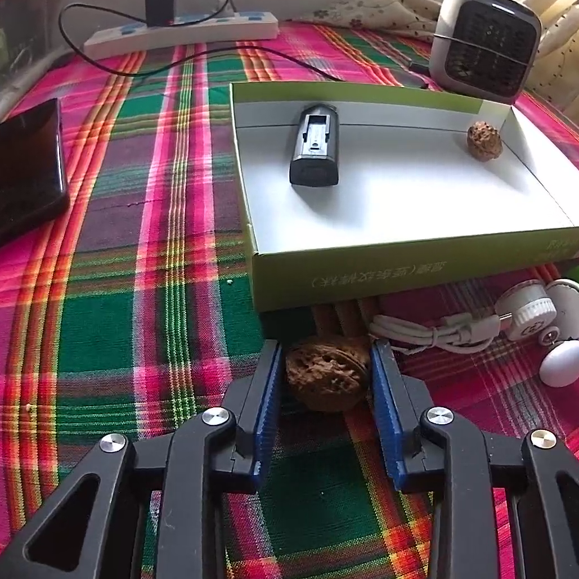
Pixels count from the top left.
Prompt: What's the minimum gripper opening that fits around the black rectangular battery-like block seen at <315, 152>, in inches?
Response: 0.9

Prompt: The green-and-white cardboard box seen at <416, 268> is how far from the plaid table seen at <112, 330>, in inches?
Response: 5.1

Prompt: Compute the norm of the vector from the black rectangular battery-like block seen at <315, 152> to the wrinkled brown walnut seen at <326, 378>. I need it in inches.
Response: 4.7

Prompt: Distance of the plaid table seen at <112, 330> from the lens, in inches?
Response: 4.8

